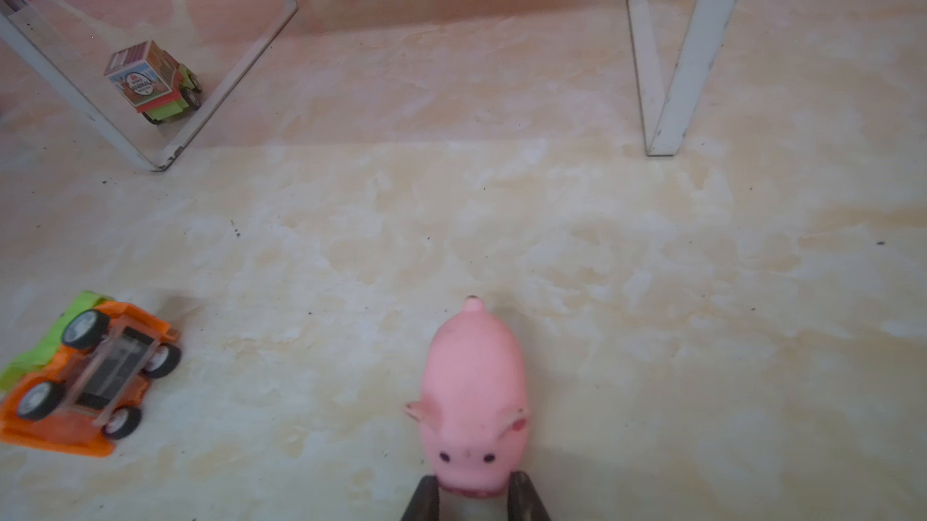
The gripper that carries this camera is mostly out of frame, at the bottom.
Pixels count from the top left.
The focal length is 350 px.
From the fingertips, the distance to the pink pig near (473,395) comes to 26 millimeters.
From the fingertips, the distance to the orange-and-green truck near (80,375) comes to 134 millimeters.
